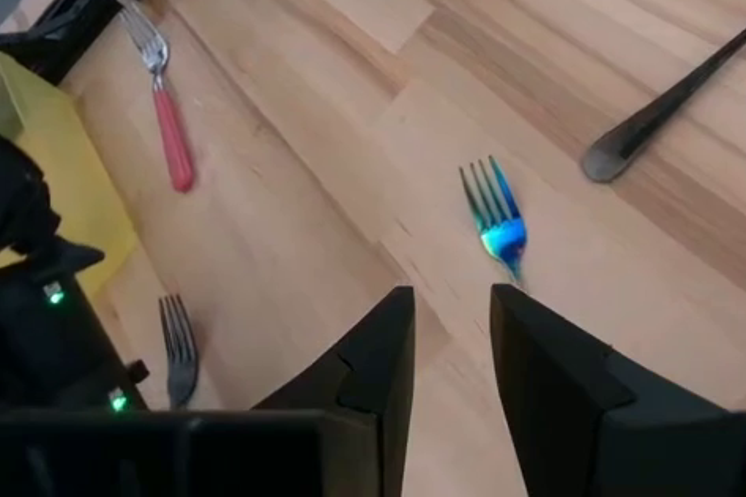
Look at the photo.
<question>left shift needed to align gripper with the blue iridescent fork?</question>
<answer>no</answer>
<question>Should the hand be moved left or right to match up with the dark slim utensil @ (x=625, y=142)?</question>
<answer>right</answer>
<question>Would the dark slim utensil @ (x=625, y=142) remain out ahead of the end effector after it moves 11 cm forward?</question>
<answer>yes</answer>
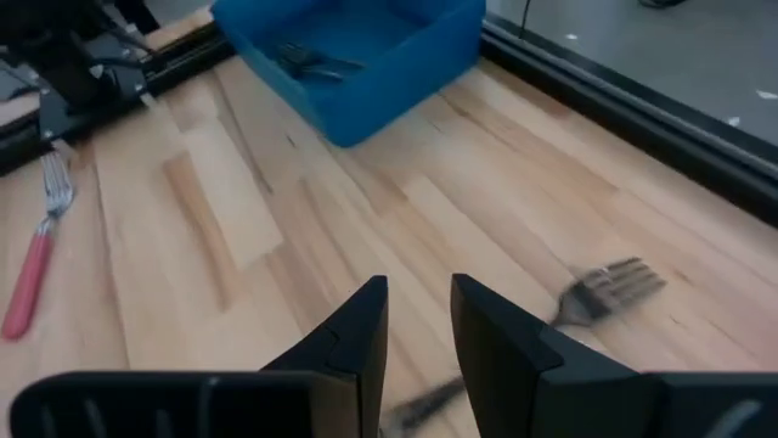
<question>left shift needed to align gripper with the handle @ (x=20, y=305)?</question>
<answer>yes</answer>
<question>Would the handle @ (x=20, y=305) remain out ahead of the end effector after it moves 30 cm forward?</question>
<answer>no</answer>
